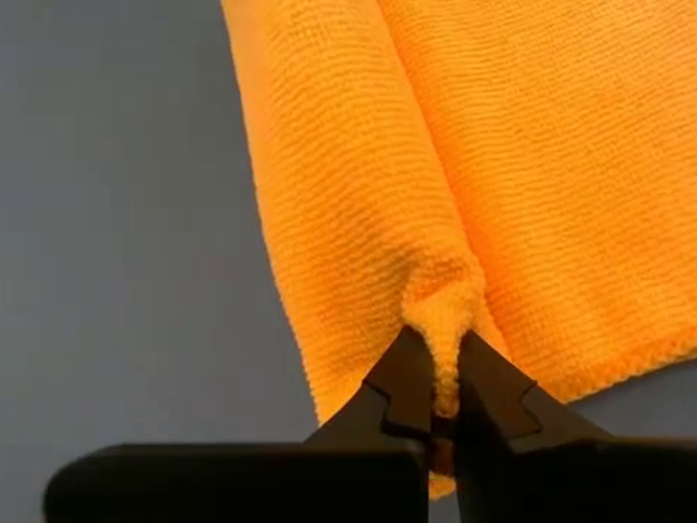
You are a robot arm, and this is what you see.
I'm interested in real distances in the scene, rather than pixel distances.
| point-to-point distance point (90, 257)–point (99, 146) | 46 millimeters. |
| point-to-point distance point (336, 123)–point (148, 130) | 105 millimeters. |
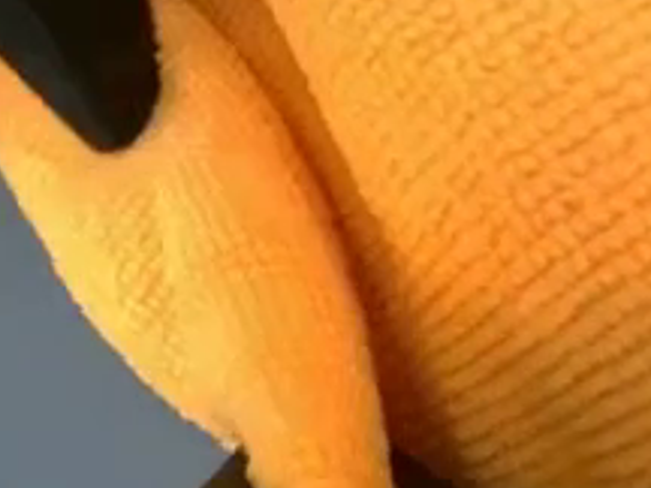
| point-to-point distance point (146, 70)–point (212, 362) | 30 millimeters. |
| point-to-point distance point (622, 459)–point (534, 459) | 8 millimeters. |
